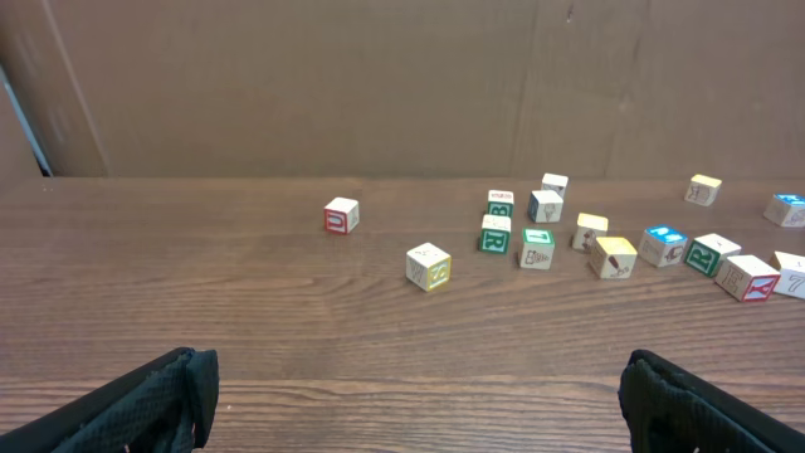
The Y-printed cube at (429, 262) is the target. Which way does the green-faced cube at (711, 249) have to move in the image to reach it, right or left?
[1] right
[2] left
2

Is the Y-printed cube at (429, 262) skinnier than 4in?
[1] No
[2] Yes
2

